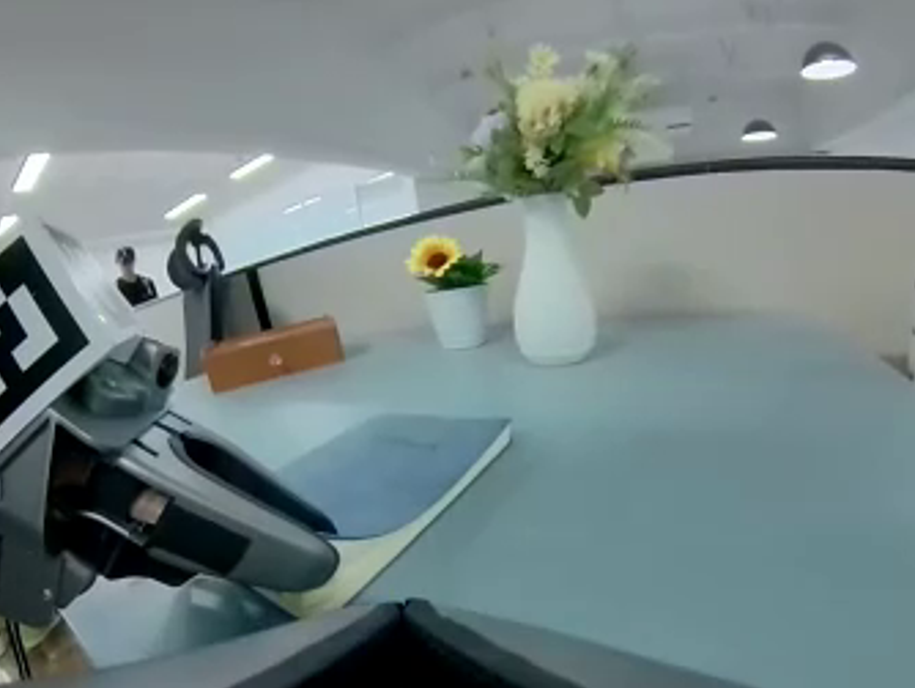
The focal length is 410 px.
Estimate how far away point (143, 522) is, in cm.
13.9
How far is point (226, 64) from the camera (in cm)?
248.1
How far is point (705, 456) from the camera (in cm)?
23.9
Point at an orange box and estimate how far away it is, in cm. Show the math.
Pixel: (310, 346)
Edges: (204, 371), (339, 337)
Size in pixels = sqrt((339 - 204)**2 + (371 - 337)**2) = 139 px
True size ~ 24.8 cm
Distance = focal length * true size / size in pixels = 410 * 24.8 / 139 = 73.2 cm
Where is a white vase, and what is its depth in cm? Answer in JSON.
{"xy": [554, 305], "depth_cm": 46.4}
